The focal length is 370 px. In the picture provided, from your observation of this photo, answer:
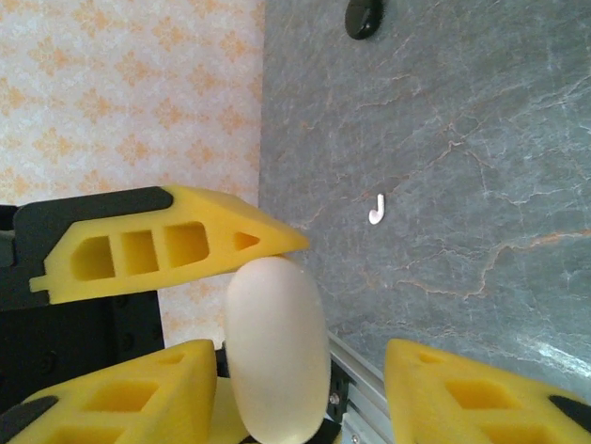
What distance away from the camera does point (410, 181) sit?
0.350 meters

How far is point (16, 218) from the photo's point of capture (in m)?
0.091

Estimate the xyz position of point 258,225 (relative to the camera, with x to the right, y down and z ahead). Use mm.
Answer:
(-9, 1, 93)

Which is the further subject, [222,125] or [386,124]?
[222,125]

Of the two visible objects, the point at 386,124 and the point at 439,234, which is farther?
the point at 386,124

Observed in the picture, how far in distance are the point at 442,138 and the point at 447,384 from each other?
0.929 ft

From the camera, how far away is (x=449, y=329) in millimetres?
314

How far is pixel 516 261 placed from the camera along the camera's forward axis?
0.853ft

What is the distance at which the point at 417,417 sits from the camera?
0.070 meters

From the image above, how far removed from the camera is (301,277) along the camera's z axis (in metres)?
0.086

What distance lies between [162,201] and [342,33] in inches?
16.76

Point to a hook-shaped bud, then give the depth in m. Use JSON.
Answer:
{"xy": [374, 214], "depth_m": 0.390}

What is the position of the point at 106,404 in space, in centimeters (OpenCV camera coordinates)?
(-3.6, 3.5, 7.1)

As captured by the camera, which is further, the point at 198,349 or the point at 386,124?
the point at 386,124

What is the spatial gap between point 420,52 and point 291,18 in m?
0.303

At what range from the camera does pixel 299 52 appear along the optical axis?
0.542 metres

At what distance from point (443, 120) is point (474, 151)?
43mm

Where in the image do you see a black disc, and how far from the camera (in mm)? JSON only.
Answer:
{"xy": [363, 14], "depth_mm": 375}

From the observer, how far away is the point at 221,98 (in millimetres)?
737
